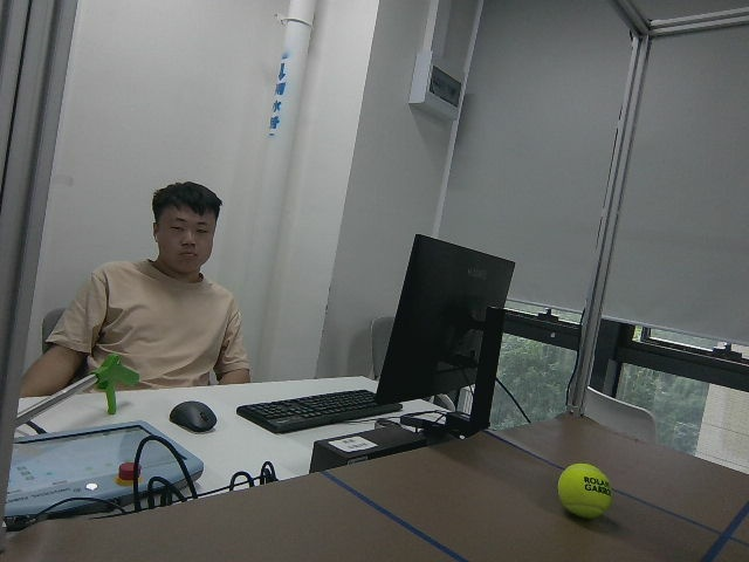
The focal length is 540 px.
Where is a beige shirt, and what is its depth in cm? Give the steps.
Location: (172, 330)
Opposite edges: (73, 303), (246, 355)
Apparent span = √((246 − 73)² + (355 − 303)²) = 181 px
Physical span ≈ 52.9 cm
Depth = focal length × physical span ÷ apparent span = 540 × 52.9 ÷ 181 = 157.8 cm
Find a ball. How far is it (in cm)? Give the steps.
Location: (583, 486)
Opposite edges: (584, 464), (584, 518)
Apparent span = 518 − 464 = 54 px
Physical span ≈ 6.7 cm
Depth = focal length × physical span ÷ apparent span = 540 × 6.7 ÷ 54 = 67.0 cm
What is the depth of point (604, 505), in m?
0.70
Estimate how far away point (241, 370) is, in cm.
174.4
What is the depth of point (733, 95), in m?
2.12
